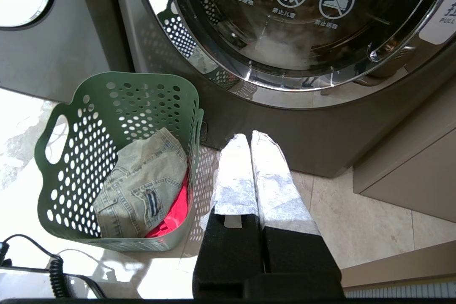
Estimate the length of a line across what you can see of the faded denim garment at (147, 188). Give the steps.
Physical size ≈ 17.6 cm
Endpoints: (111, 171), (172, 201)
Size in the image = √((172 − 111)² + (201 − 171)²) = 68 px
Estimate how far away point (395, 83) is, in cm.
51.5
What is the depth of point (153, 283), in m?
0.693
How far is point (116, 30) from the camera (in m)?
0.658
